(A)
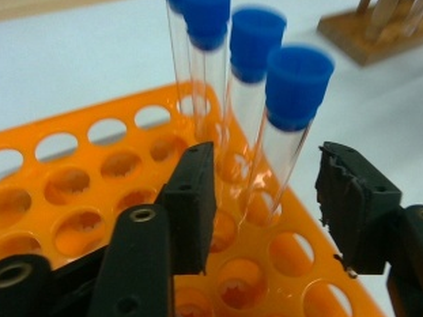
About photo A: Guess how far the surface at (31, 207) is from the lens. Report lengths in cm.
~12.3 cm
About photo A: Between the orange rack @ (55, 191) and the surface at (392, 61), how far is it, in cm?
~29.7 cm
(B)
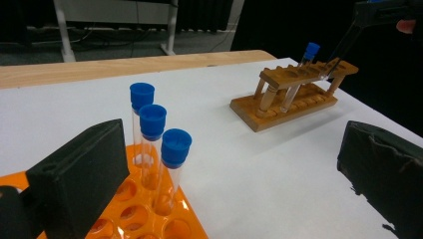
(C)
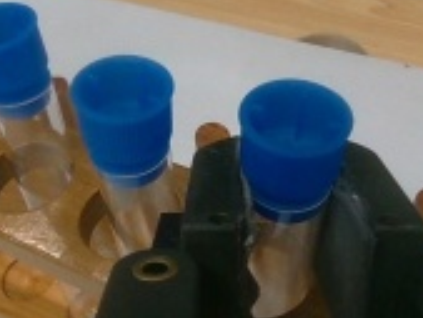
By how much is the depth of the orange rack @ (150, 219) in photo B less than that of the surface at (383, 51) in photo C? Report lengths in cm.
16.4 cm
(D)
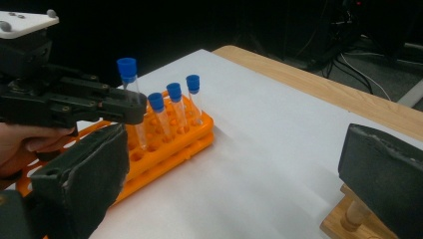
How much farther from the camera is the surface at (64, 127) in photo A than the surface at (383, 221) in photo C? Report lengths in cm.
7.7 cm
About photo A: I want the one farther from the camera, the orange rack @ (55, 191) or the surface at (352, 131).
the surface at (352, 131)
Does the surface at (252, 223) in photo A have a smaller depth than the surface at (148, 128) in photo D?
yep
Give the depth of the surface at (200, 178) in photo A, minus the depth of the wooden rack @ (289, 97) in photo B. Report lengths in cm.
-27.1 cm
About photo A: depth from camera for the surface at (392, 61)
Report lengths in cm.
~26.9 cm
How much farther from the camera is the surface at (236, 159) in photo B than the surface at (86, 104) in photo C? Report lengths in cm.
18.9 cm
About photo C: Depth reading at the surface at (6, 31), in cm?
~10.6 cm
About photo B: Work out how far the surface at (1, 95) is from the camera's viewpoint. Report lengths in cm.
~26.8 cm
